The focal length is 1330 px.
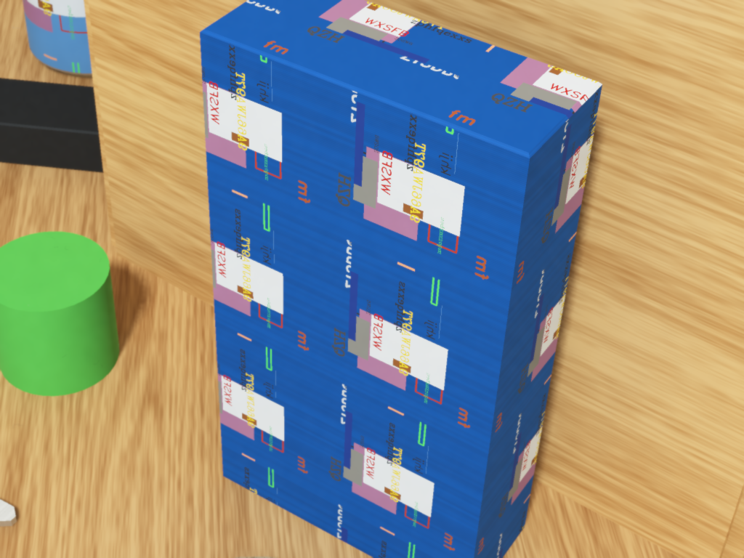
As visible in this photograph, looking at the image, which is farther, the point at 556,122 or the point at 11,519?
the point at 11,519

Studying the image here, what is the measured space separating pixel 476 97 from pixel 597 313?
0.103 meters

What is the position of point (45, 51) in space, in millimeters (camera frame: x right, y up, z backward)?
(-154, 107, -625)

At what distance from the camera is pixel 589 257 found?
0.384 meters

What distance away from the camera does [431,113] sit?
31.0cm

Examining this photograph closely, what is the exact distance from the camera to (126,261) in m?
0.530

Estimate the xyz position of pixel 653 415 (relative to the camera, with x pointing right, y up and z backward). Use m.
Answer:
(0.085, -0.041, -0.402)

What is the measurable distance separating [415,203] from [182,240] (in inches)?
7.56

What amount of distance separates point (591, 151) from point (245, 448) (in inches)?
5.91

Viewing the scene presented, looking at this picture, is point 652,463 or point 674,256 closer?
point 674,256

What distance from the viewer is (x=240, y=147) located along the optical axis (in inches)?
13.82

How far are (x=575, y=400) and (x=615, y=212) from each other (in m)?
0.075

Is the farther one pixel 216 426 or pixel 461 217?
pixel 216 426

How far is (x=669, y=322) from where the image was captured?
0.379m

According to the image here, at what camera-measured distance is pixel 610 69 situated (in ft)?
1.133

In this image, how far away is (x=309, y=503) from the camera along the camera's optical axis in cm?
42.6

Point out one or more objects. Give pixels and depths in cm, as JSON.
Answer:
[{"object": "box", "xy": [387, 267], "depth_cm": 34.5}]

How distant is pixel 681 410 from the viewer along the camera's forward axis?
0.394 m
